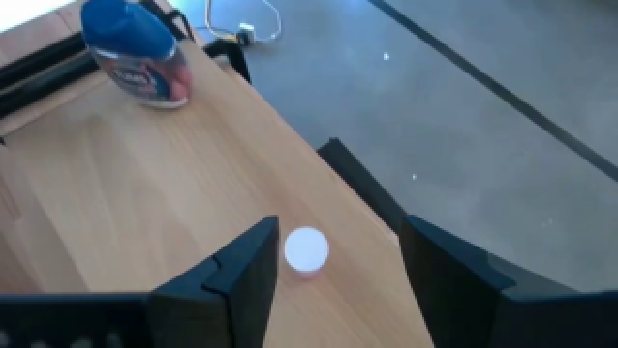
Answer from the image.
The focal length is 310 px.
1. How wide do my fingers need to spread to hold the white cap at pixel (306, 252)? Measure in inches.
1.1in
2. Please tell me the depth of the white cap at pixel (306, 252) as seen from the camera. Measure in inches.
7.2in
